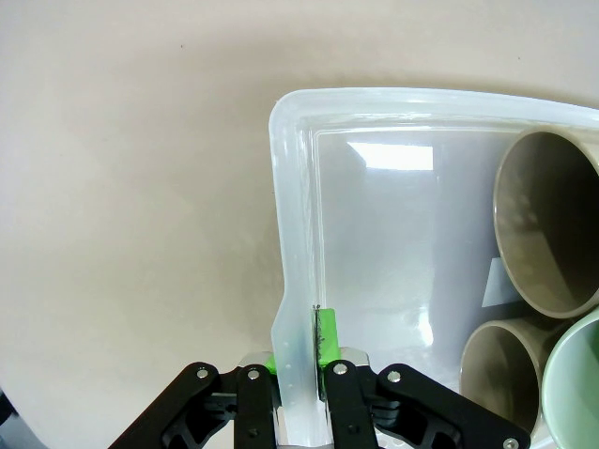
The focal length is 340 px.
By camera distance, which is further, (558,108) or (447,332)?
(447,332)

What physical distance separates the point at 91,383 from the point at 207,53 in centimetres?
27.4

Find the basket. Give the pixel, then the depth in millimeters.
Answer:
[298,280], 119 millimeters

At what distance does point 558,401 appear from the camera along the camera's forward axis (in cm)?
10.4

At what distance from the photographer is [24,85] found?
0.493 ft

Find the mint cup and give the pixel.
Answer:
[575,394]

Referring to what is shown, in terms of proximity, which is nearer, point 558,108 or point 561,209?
point 558,108

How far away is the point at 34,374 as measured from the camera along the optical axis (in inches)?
9.43

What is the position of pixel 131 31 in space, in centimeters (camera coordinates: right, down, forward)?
(-8.8, -10.2, 14.4)

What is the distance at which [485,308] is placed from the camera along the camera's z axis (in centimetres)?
17.9

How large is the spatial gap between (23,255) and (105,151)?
0.118 metres

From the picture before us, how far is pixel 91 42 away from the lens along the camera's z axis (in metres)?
0.145

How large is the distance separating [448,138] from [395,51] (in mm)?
50

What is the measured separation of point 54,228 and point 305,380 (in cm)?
18.6

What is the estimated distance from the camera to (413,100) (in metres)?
0.103

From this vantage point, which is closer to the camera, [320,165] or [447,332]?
[320,165]

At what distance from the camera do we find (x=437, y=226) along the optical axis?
0.165m

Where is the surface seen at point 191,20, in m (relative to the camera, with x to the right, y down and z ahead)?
(-0.053, -0.102, 0.143)

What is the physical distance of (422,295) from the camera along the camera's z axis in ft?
0.576
